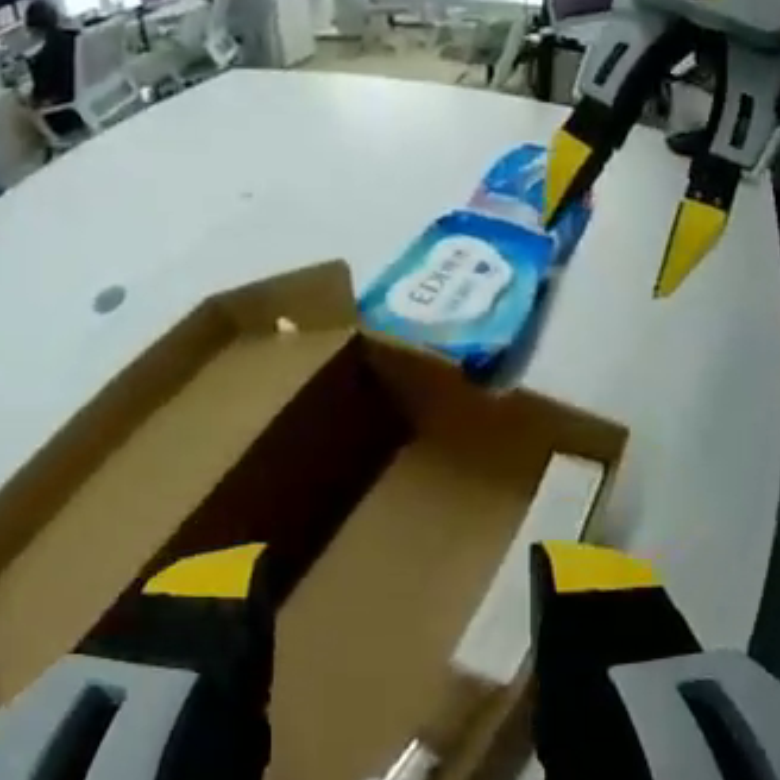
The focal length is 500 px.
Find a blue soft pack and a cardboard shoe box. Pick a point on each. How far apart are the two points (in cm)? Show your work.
Blue soft pack: pixel (457, 296), depth: about 36.4 cm
Cardboard shoe box: pixel (307, 436), depth: about 25.7 cm
Offset in the image plane: about 12.0 cm
Depth offset = 36.4 - 25.7 = 10.7 cm
Straight-line distance = sqrt(offset in the image plane^2 + depth offset^2) = sqrt(12.0^2 + 10.7^2) = 16.1 cm
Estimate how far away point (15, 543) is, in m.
0.235
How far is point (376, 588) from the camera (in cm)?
24.9
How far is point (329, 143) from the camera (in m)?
0.672
